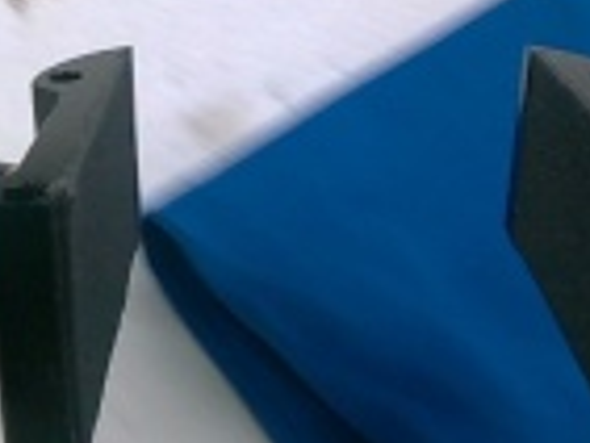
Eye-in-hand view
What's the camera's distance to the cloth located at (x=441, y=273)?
16.4 cm
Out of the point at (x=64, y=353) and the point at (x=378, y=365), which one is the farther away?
The point at (x=378, y=365)
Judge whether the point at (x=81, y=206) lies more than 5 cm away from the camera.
Yes
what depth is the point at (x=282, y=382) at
15.3 cm
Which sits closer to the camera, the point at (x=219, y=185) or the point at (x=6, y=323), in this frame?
The point at (x=6, y=323)
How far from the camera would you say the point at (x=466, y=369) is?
15.7 cm
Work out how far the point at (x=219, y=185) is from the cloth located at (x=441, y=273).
4.2 cm
